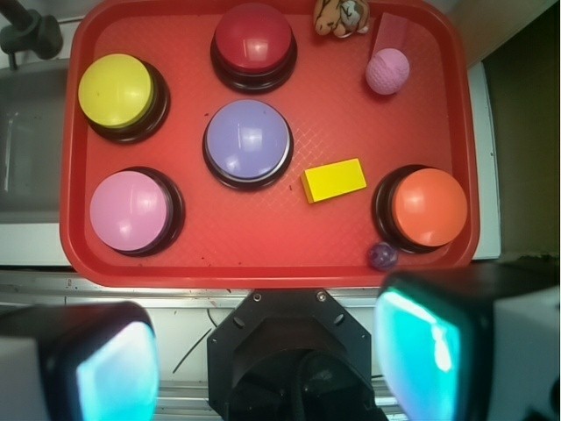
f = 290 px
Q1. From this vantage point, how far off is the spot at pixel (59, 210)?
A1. Approximately 29.1 cm

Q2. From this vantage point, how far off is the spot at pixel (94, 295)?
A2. Approximately 28.8 cm

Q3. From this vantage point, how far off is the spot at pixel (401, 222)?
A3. Approximately 25.3 cm

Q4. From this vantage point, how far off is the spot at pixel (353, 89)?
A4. Approximately 29.2 cm

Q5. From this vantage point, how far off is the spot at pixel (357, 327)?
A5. Approximately 26.2 cm

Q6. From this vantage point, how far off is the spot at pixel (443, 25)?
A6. Approximately 28.5 cm

